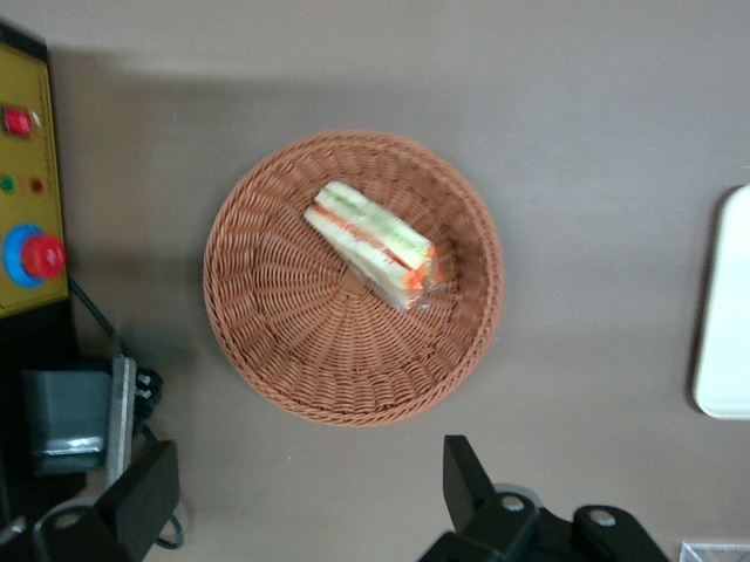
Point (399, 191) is 17 mm above the table.
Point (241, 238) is 31 mm above the table.
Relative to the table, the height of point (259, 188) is 45 mm.
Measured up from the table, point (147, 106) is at 0 mm.
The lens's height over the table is 493 mm.
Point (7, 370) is 99 mm above the table.
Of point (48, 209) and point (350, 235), point (350, 235) is higher.
